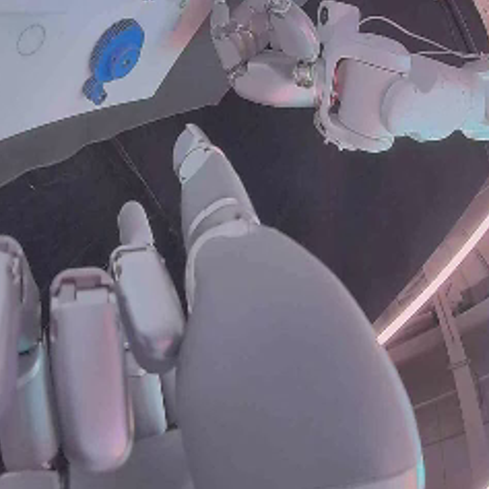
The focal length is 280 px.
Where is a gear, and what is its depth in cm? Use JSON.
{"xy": [116, 48], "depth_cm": 22.5}
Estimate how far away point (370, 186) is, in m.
1.042
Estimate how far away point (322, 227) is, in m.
1.118
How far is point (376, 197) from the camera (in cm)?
105.4
